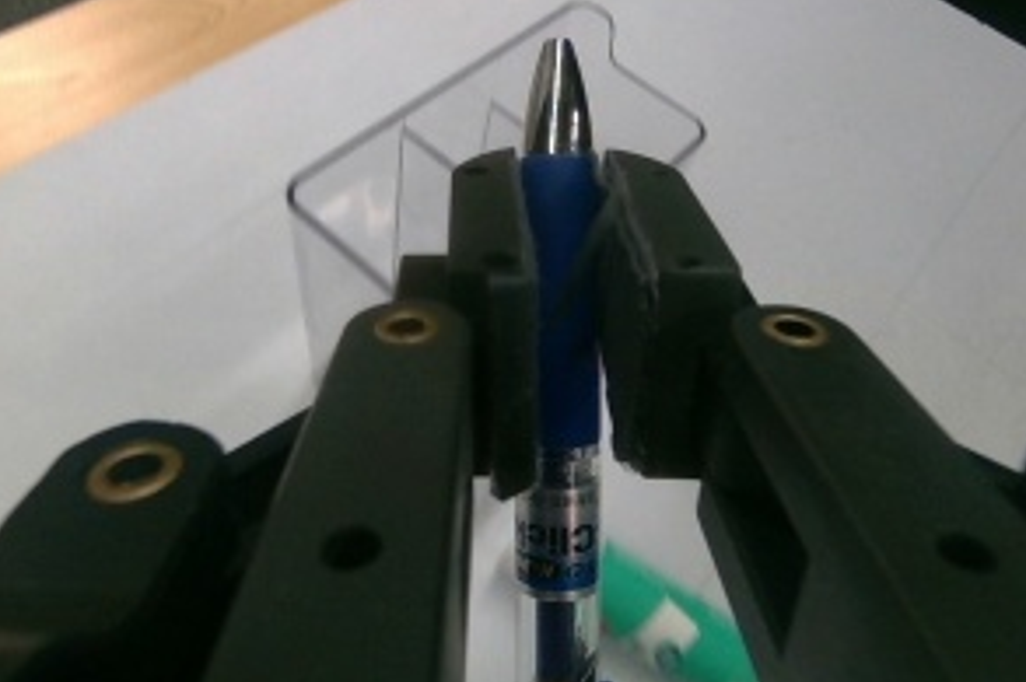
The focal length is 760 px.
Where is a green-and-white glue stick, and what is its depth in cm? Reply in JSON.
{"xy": [660, 617], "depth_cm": 22.1}
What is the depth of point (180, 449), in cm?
6.5
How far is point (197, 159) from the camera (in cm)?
31.8
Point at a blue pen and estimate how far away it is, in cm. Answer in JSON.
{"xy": [555, 505], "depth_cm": 11.1}
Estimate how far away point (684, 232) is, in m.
0.09
